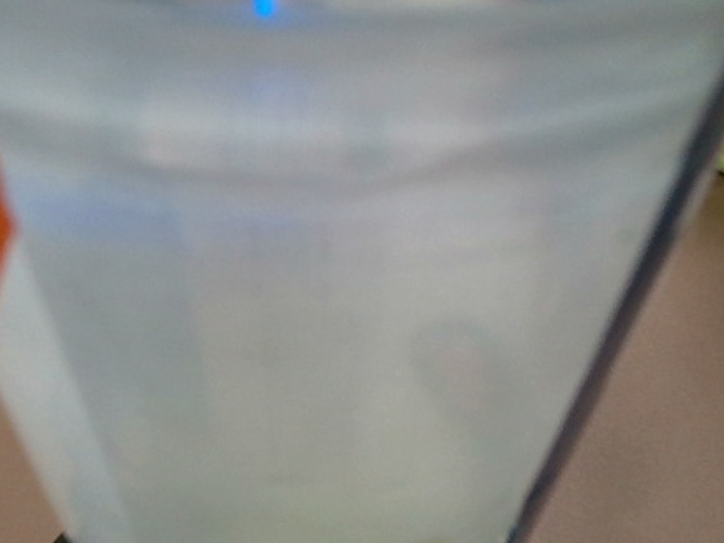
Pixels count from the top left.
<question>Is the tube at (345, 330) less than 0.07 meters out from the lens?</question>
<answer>No.</answer>
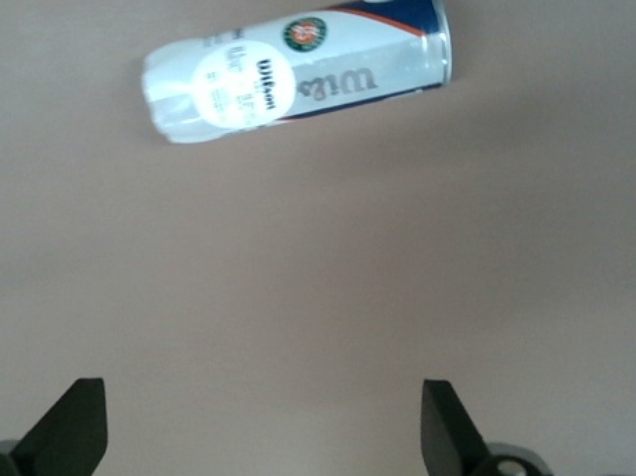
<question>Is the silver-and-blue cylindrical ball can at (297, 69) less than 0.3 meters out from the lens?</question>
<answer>No.</answer>
